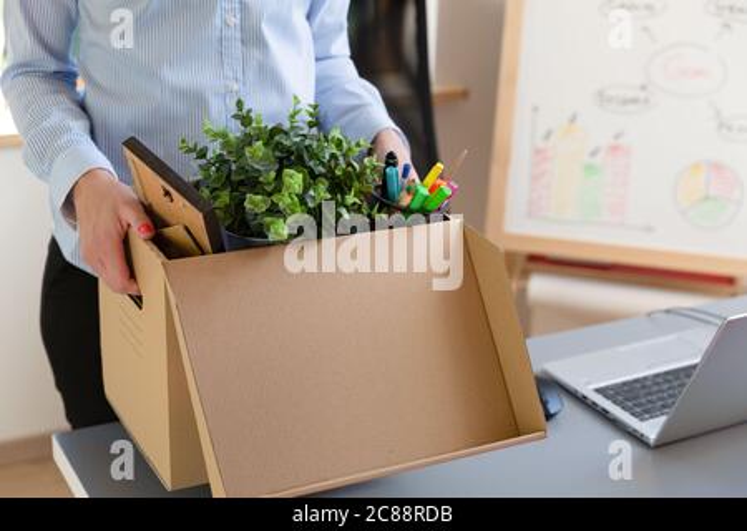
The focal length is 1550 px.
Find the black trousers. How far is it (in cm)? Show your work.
Position in the image: (73, 341)
Opposite edges: (53, 239), (88, 425)
Size in the image = sqrt((88 - 53)**2 + (425 - 239)**2) = 189 px
True size ~ 26.3 cm
Distance = focal length * true size / size in the image = 1550 * 26.3 / 189 = 215.7 cm
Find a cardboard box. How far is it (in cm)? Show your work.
Position in the image: (314, 364)
Opposite edges: (105, 367), (527, 360)
Size in the image = sqrt((527 - 105)**2 + (367 - 360)**2) = 422 px
True size ~ 44.1 cm
Distance = focal length * true size / size in the image = 1550 * 44.1 / 422 = 162.0 cm
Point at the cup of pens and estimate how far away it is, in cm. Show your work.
Position in the image: (417, 189)
Opposite edges: (380, 188), (458, 188)
Size in the image = 458 - 380 = 78 px
True size ~ 8.5 cm
Distance = focal length * true size / size in the image = 1550 * 8.5 / 78 = 168.9 cm
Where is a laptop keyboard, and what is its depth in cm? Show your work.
Position in the image: (649, 392)
Opposite edges: (610, 400), (694, 372)
Size in the image = sqrt((694 - 610)**2 + (400 - 372)**2) = 89 px
True size ~ 11.2 cm
Distance = focal length * true size / size in the image = 1550 * 11.2 / 89 = 195.1 cm
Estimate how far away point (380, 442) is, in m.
1.617
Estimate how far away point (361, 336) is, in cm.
162.7
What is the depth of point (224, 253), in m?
1.584
